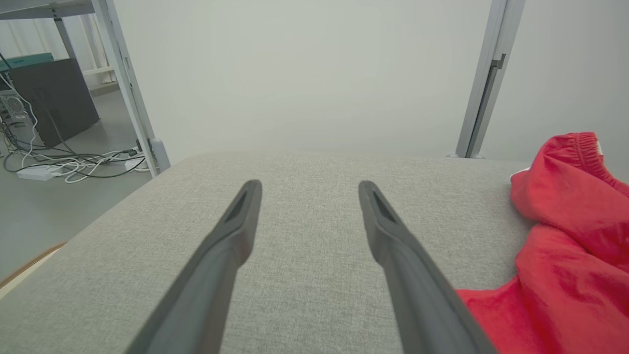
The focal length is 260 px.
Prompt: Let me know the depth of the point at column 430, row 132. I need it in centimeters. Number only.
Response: 68.8

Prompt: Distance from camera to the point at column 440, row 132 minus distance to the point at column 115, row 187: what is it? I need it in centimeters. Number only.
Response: -40.0

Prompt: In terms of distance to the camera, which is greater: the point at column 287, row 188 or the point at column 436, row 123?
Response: point at column 436, row 123

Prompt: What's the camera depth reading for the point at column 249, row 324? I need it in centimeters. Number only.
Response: 19.4

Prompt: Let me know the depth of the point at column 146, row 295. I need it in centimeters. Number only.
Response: 21.9

